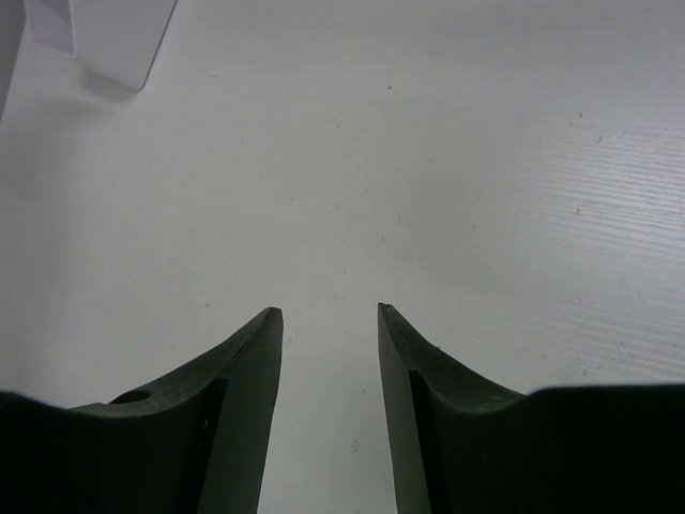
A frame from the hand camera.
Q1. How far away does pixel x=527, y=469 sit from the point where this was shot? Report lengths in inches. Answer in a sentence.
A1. The camera is separated from pixel x=527, y=469 by 1.3in.

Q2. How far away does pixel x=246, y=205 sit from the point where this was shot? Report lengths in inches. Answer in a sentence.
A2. The camera is separated from pixel x=246, y=205 by 14.3in.

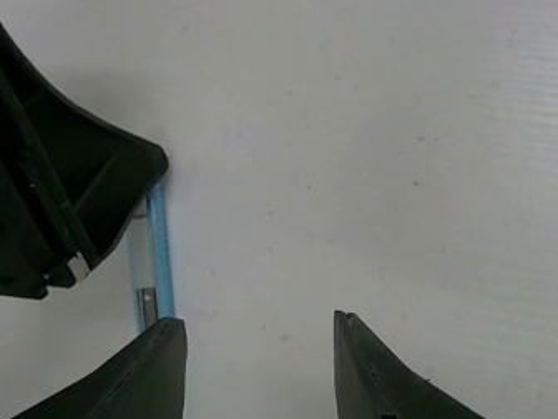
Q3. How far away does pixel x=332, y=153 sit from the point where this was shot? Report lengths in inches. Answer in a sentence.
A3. The camera is separated from pixel x=332, y=153 by 10.7in.

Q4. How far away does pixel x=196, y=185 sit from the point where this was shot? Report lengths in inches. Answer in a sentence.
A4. The camera is separated from pixel x=196, y=185 by 11.8in.

